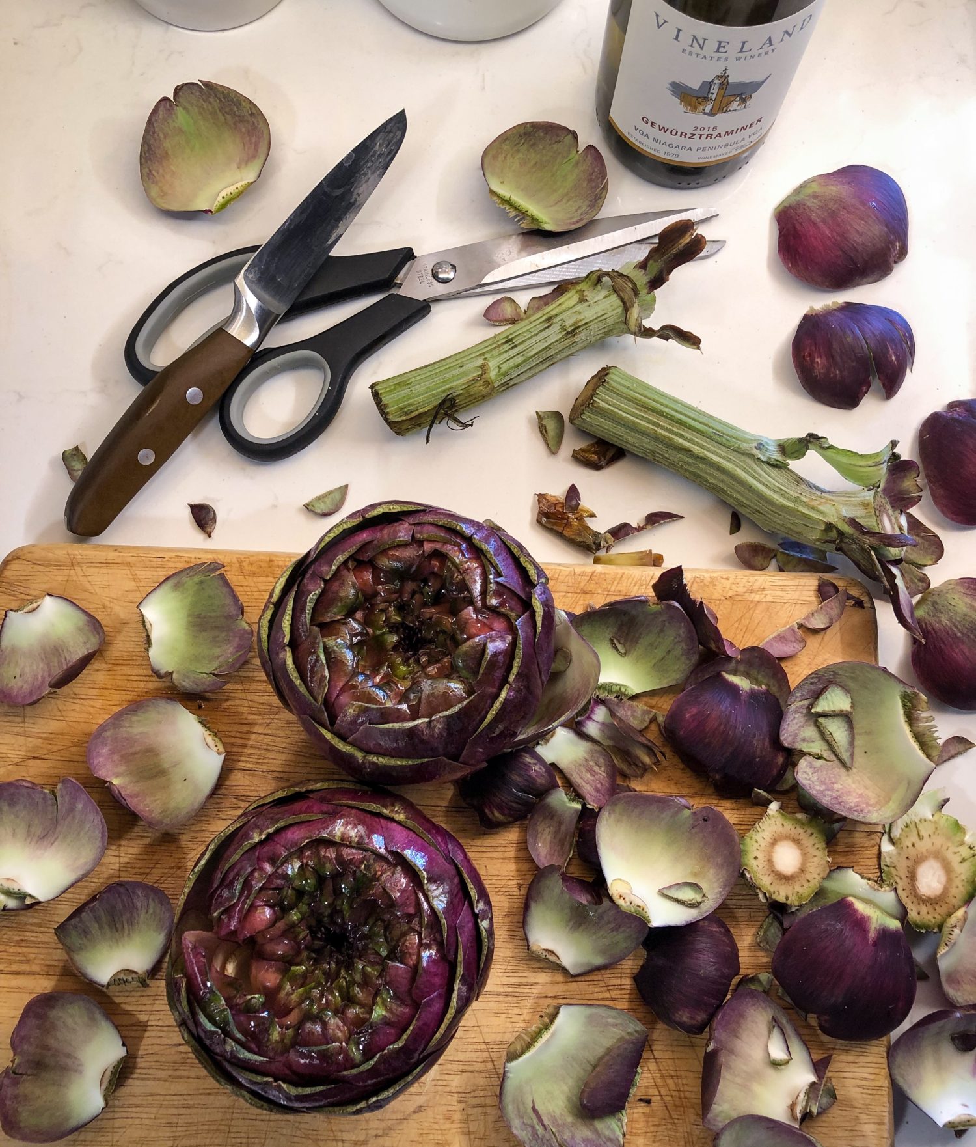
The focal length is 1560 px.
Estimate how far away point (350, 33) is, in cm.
65.7
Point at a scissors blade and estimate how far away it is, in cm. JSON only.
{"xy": [531, 254], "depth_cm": 60.3}
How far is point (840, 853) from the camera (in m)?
0.535
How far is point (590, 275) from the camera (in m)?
0.582
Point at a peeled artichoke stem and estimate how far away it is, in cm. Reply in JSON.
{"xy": [751, 469], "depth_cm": 56.7}
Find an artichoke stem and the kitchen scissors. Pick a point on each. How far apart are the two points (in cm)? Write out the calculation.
Artichoke stem: pixel (538, 340), depth ≈ 58.1 cm
Kitchen scissors: pixel (391, 308), depth ≈ 59.3 cm
Difference across the image ≈ 5.7 cm
Depth difference = 59.3 − 58.1 = 1.2 cm
Total distance = √(difference across the image² + depth difference²) = √(5.7² + 1.2²) = 5.8 cm
